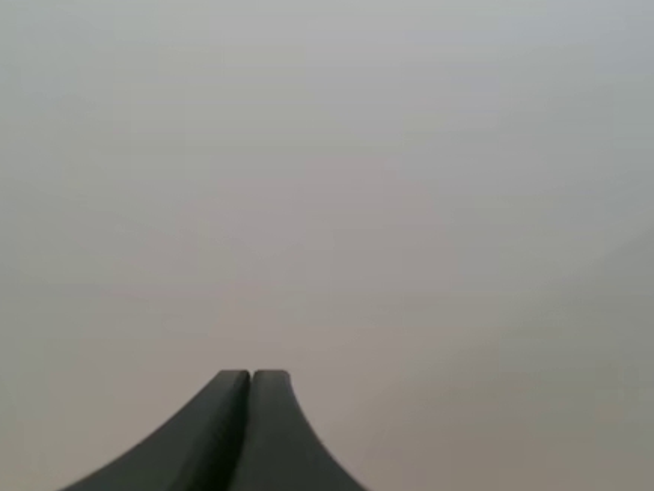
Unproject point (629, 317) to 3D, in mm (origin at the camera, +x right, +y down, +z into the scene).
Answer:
(259, 61, 503)

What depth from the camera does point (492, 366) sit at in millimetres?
513

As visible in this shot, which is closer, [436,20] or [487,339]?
[436,20]

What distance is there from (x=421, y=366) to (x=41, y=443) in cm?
35.0

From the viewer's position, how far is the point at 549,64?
1.478 feet

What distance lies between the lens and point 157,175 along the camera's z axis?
0.467m

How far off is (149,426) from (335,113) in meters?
0.320

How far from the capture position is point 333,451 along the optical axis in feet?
1.734

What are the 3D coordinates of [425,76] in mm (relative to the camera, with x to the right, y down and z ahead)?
(76, -131, 452)

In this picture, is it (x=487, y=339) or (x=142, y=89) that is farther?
(x=487, y=339)

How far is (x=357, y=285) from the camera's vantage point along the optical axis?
0.493 m

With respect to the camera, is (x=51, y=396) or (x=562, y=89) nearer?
(x=562, y=89)

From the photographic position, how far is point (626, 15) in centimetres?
44.3

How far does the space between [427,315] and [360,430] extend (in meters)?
0.122

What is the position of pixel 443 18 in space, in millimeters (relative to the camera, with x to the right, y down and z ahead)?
(88, -171, 442)

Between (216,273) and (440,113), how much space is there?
0.223 m

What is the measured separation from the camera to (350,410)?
0.521 meters

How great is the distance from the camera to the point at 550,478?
1.762 ft

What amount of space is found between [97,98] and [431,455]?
0.418 m

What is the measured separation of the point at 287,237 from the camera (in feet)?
1.580

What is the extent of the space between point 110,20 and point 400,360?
360mm
